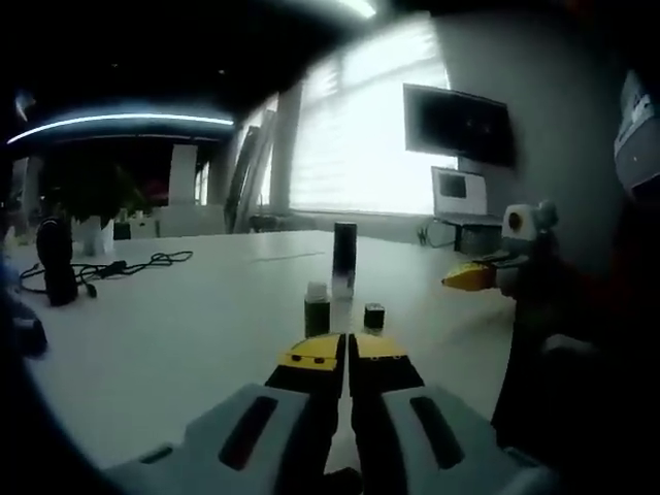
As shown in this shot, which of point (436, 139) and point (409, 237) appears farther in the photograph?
point (409, 237)

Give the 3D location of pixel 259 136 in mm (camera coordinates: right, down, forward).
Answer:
(-902, -1171, 2217)

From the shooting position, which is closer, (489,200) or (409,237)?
(489,200)

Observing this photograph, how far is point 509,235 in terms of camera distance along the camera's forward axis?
23.7cm

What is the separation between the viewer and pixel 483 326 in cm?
23.5

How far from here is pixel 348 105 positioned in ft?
5.60

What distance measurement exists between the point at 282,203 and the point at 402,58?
2042 mm

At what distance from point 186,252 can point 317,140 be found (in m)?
1.77

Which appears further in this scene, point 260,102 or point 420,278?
point 260,102

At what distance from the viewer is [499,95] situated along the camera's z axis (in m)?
0.80

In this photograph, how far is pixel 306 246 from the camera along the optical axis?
836mm

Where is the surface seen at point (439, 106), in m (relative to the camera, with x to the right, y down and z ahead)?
(0.490, -0.628, 0.823)

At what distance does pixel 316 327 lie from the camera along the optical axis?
198 mm

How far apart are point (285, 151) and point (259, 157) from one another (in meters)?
0.36

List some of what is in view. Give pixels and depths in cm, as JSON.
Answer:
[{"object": "white table", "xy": [186, 330], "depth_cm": 21.6}]

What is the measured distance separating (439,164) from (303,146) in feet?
4.93

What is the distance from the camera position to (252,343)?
21.7 centimetres

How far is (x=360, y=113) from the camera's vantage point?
63.62 inches
